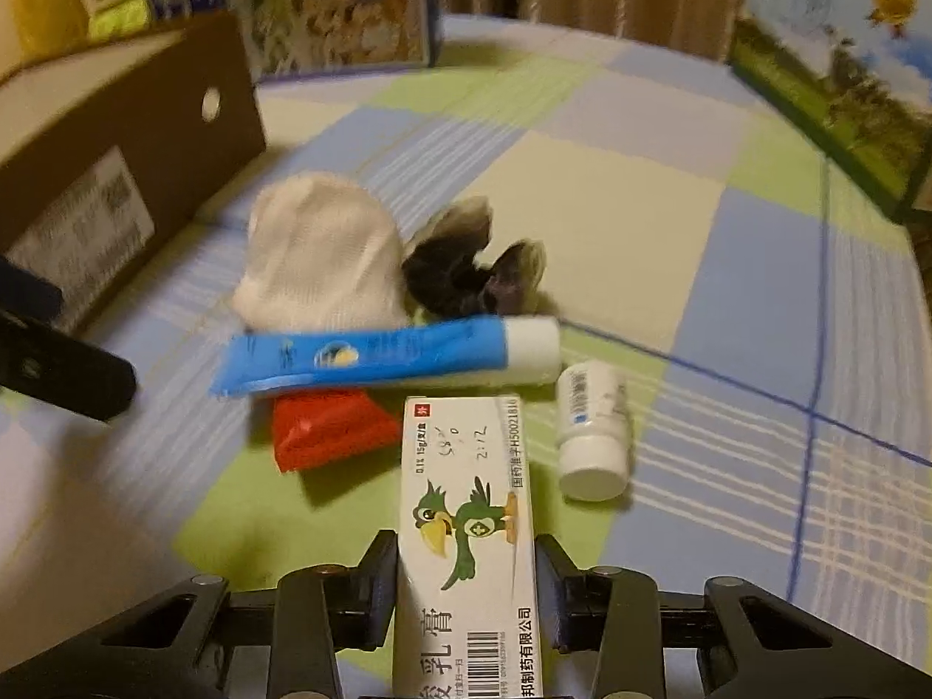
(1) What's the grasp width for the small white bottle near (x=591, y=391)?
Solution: 0.026 metres
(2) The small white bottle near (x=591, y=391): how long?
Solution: 0.052 metres
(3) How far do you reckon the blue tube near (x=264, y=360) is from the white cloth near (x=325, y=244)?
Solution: 0.062 metres
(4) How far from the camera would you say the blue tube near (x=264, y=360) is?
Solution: 0.217 metres
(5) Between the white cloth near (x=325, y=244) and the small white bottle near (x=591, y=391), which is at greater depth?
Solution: the white cloth
